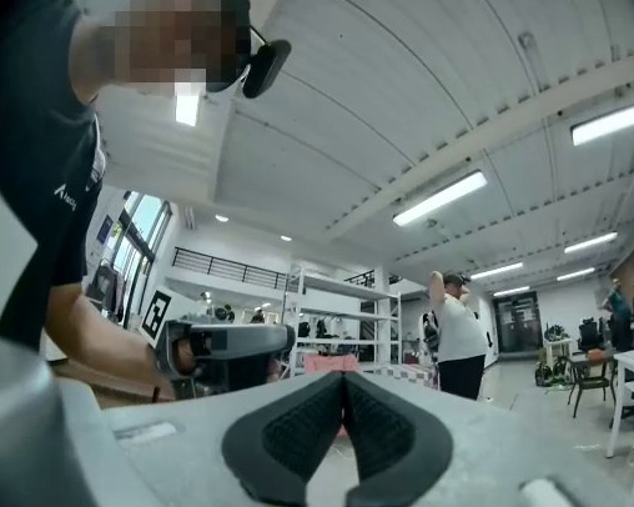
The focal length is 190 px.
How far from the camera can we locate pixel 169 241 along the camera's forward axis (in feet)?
21.19

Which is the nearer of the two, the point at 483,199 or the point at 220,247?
the point at 483,199

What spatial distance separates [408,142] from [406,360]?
99.07 inches

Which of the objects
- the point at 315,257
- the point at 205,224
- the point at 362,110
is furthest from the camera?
the point at 315,257

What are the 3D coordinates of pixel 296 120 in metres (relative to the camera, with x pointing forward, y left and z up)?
(1.726, 0.233, 1.330)

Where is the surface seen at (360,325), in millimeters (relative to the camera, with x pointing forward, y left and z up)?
(5876, -1417, -2405)

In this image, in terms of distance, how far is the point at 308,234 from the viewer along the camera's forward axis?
352.3 centimetres

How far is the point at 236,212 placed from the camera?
3026mm

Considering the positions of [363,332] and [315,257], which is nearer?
[363,332]

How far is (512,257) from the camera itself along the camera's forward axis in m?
3.23

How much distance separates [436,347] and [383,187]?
2.04m

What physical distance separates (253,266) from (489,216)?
27.310ft

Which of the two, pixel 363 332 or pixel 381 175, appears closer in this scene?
pixel 381 175

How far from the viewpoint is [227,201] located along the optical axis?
115.86 inches

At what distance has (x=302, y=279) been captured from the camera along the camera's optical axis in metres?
2.47

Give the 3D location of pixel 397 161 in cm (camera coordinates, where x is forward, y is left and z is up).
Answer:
(198.3, -90.3, 109.3)

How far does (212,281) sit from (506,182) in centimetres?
928.4

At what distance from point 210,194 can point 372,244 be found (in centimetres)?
307.2

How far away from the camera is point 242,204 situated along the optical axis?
3.06 meters

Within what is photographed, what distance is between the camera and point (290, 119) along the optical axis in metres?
1.72

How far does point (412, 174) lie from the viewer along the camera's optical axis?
2.01 meters

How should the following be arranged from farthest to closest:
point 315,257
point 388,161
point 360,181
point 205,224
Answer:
point 315,257 > point 205,224 > point 360,181 > point 388,161

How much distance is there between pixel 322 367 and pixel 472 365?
154.2 cm
